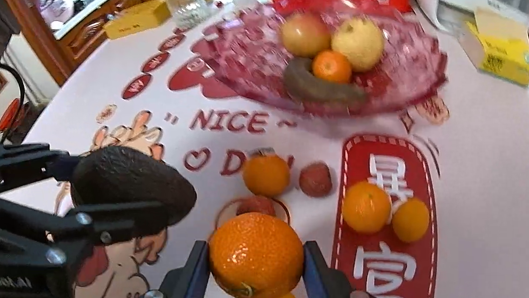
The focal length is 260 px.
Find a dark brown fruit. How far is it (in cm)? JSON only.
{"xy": [314, 177], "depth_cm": 20.9}
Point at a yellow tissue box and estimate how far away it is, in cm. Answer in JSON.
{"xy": [147, 15], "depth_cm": 48.9}
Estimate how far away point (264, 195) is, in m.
0.215
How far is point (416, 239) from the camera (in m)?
0.171
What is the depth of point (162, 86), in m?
0.360
